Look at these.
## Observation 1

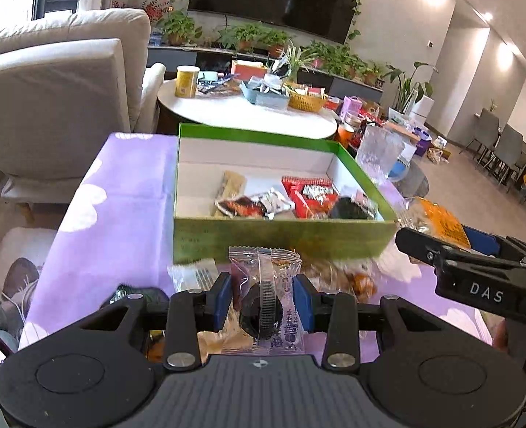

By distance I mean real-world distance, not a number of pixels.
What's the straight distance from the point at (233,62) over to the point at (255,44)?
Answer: About 1.24 metres apart.
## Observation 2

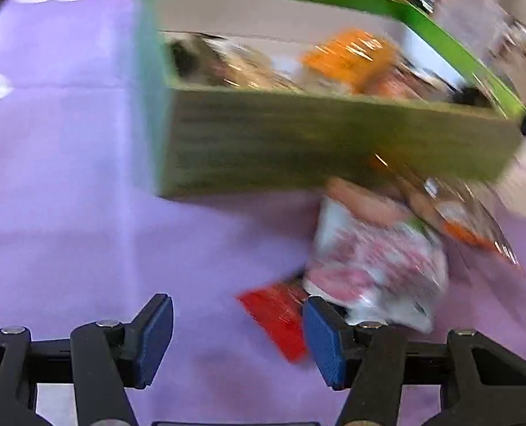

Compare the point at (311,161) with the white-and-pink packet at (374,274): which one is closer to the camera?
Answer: I'd say the white-and-pink packet at (374,274).
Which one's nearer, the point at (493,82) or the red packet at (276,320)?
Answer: The red packet at (276,320) is nearer the lens.
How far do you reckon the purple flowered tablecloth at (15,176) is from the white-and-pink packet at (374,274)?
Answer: Looks like 0.19 metres.
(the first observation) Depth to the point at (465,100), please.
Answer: 3.15 metres.
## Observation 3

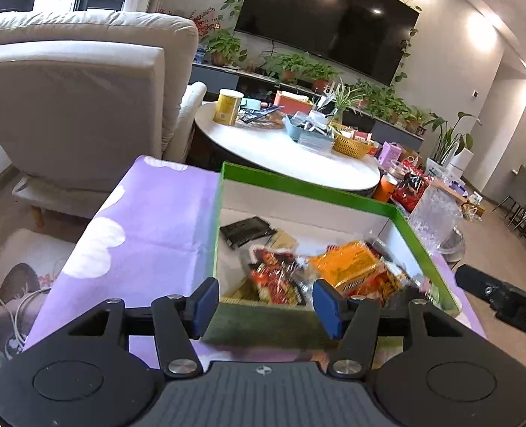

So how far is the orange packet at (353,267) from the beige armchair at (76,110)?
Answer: It comes to 0.59 metres.
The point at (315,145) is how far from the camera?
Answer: The depth is 0.97 metres.
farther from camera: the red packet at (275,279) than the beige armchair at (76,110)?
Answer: No.
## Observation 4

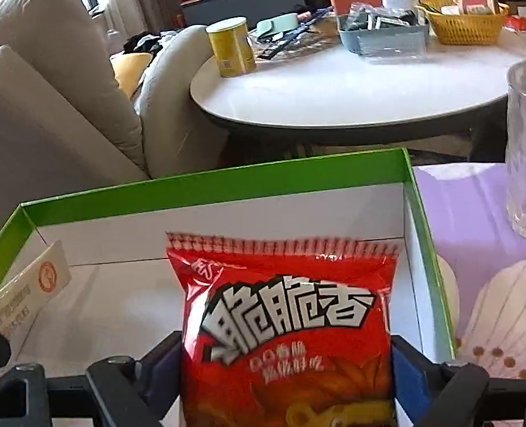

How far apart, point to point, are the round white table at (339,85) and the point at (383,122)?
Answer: Around 0.17 metres, point to point.
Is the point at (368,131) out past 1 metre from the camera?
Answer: No.
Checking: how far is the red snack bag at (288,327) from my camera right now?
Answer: The red snack bag at (288,327) sits about 0.11 metres away.
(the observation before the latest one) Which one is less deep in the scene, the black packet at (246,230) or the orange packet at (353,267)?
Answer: The orange packet is in front.
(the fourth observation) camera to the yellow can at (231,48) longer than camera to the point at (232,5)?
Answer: No.
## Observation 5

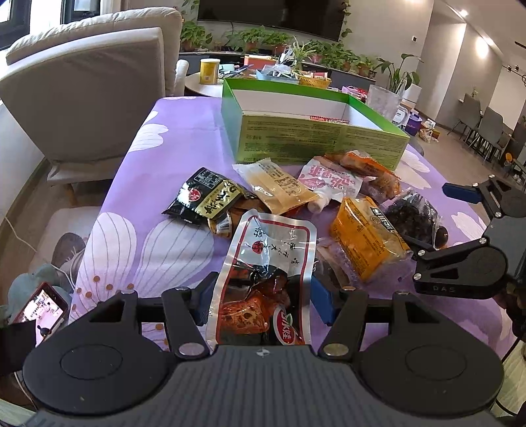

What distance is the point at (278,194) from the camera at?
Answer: About 0.24 metres.
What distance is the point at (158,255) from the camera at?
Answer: Depth: 0.19 metres.
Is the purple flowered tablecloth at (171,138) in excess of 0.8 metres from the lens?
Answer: No.
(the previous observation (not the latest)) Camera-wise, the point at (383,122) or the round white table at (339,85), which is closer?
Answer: The point at (383,122) is closer.
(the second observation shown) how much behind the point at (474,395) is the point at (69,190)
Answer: About 0.14 metres further away.
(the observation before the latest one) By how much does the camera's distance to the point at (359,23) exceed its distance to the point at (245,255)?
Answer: by 0.66 metres
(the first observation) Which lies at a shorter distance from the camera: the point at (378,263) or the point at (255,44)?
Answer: Should be the point at (378,263).
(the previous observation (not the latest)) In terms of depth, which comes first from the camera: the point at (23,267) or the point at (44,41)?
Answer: Looks like the point at (23,267).
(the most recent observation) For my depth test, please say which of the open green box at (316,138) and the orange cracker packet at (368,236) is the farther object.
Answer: The open green box lies farther out.
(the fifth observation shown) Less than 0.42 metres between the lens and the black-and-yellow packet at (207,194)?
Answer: Yes.
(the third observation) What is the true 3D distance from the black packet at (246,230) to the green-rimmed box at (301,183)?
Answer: ~0.10 metres
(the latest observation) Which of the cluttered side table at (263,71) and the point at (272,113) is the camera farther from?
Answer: The cluttered side table at (263,71) is more distant.
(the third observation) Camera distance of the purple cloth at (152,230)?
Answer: That's 0.31 metres.
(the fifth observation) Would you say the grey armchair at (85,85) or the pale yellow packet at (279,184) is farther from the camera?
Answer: The grey armchair is further away.
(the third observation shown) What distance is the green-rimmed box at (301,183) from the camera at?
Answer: Estimated at 0.37 metres.
